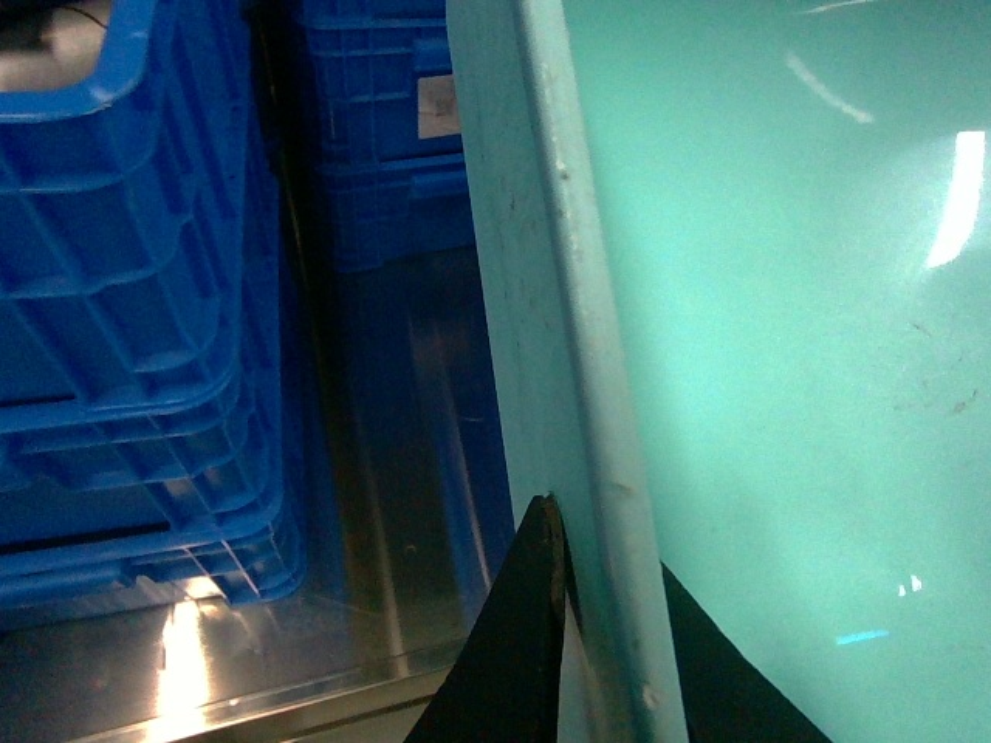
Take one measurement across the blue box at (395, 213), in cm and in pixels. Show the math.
Real span ≈ 10.4 cm
Edges: (388, 163), (401, 255)
Span in the image = √((401 − 388)² + (255 − 163)²) = 93 px
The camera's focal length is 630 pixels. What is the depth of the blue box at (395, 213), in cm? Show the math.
Depth = focal length × real span ÷ span in the image = 630 × 10.4 ÷ 93 = 70.5 cm
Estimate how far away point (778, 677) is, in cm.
14.6
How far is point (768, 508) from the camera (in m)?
0.153
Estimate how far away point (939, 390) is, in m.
0.167
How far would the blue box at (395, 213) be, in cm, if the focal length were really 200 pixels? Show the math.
Depth = focal length × real span ÷ span in the image = 200 × 10.4 ÷ 93 = 22.4 cm
